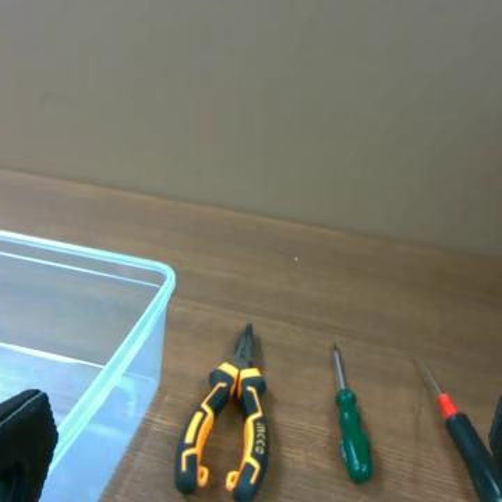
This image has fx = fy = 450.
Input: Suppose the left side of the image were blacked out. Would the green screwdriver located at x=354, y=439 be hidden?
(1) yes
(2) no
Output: (2)
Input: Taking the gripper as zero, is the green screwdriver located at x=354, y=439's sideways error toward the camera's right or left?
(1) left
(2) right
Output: (2)
